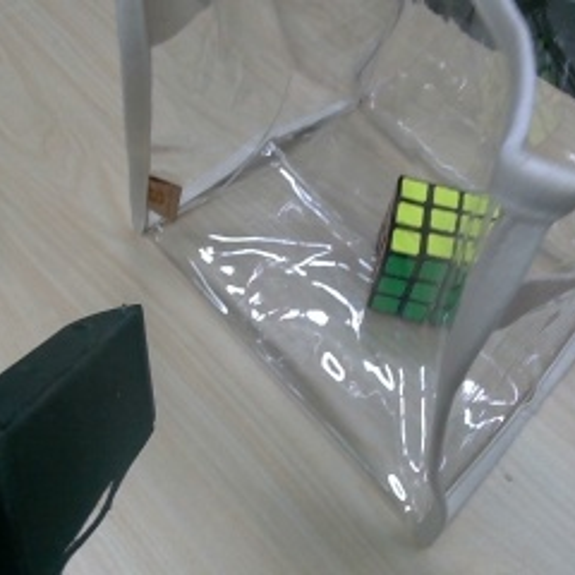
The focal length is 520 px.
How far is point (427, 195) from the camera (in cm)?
28.9
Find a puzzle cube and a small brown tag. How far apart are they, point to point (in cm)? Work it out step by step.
Puzzle cube: at (439, 219), depth ≈ 27.9 cm
Small brown tag: at (164, 192), depth ≈ 29.1 cm
Offset across the image ≈ 15.3 cm
Depth offset = 29.1 − 27.9 = 1.2 cm
Distance = √(offset across the image² + depth offset²) = √(15.3² + 1.2²) = 15.3 cm
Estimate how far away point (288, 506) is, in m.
0.252
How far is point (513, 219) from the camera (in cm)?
10.2
